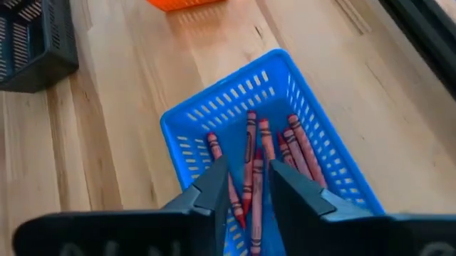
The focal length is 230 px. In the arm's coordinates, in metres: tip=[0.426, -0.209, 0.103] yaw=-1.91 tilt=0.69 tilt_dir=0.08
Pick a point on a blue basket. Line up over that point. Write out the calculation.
Blue basket: at (213, 107)
Going straight down, the gripper lands at: (282, 177)
Error right in the image ~ -0.051 m
Error up in the image ~ 0.058 m
Image right, in the arm's axes = (cos(yaw), sin(yaw)) = (cos(-1.91), sin(-1.91)) = (-0.333, -0.943)
Image up, in the arm's axes = (-sin(yaw), cos(yaw)) = (0.943, -0.333)
Move = error right * image right + error up * image up = -0.051 * (-0.333, -0.943) + 0.058 * (0.943, -0.333) = (0.072, 0.029) m
New position = tip + move = (0.426, -0.209) + (0.072, 0.029) = (0.498, -0.180) m
Distance to move = sqrt(0.072**2 + 0.029**2) = 0.078 m
Lined up before the move (within 0.02 m)? 0.078 >= 0.02, so no
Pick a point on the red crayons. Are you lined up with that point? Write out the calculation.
Red crayons: at (258, 171)
Going straight down, the gripper lands at: (282, 177)
Error right in the image ~ -0.020 m
Error up in the image ~ 0.006 m
Image right, in the arm's axes = (cos(yaw), sin(yaw)) = (cos(-1.91), sin(-1.91)) = (-0.333, -0.943)
Image up, in the arm's axes = (-sin(yaw), cos(yaw)) = (0.943, -0.333)
Move = error right * image right + error up * image up = -0.020 * (-0.333, -0.943) + 0.006 * (0.943, -0.333) = (0.012, 0.017) m
New position = tip + move = (0.426, -0.209) + (0.012, 0.017) = (0.438, -0.192) m
Distance to move = sqrt(0.012**2 + 0.017**2) = 0.021 m
Lined up (within 0.02 m)? 0.021 >= 0.02, so no
